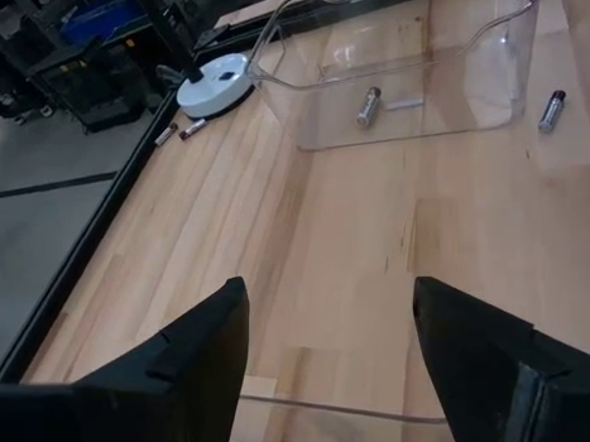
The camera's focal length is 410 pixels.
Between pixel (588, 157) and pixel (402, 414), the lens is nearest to pixel (402, 414).
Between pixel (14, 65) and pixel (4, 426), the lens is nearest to pixel (4, 426).
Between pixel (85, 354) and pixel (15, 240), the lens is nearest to pixel (85, 354).
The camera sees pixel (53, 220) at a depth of 2.45 m.
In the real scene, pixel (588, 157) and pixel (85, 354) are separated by 0.48 m, point to point.
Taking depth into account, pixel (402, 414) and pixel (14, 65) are 4.08 m apart.
